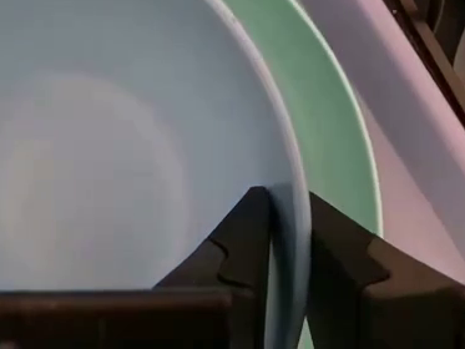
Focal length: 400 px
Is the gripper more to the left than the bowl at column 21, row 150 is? No.
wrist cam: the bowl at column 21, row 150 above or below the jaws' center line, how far Up: 0.4 centimeters.
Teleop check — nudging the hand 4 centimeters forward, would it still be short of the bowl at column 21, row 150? No.
